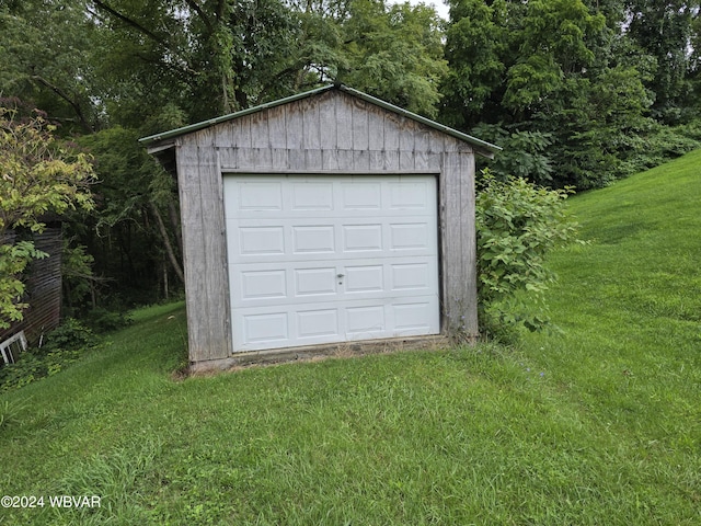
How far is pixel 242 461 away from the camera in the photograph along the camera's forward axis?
9.55ft

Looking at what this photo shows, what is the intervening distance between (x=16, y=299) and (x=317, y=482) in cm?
829

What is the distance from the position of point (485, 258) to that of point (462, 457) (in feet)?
8.95

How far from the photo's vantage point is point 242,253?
4766mm

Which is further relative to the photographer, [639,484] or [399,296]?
[399,296]

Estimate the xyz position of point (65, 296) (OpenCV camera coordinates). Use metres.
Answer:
(-10.75, 1.26, 15.57)

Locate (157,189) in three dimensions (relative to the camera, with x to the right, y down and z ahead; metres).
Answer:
(-4.53, -1.73, 9.70)

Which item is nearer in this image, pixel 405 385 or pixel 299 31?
pixel 405 385

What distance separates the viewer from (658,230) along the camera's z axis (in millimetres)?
8930

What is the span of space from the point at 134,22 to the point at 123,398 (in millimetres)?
9938

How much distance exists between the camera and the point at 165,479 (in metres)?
2.78

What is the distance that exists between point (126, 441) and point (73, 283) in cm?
1543

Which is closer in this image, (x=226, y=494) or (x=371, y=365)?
(x=226, y=494)

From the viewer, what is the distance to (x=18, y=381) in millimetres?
7039

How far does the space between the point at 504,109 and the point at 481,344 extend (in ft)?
57.1

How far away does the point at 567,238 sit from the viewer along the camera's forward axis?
16.2 feet

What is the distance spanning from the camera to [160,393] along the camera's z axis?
4.19 meters

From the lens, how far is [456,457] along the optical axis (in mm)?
2898

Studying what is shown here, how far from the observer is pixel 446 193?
17.1ft

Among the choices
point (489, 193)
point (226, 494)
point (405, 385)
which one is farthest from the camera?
point (489, 193)

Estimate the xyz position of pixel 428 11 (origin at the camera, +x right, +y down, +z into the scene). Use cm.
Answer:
(281, -901, 1482)

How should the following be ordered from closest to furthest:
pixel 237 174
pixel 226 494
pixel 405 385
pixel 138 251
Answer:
1. pixel 226 494
2. pixel 405 385
3. pixel 237 174
4. pixel 138 251

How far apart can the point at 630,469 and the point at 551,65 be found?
18.6 meters
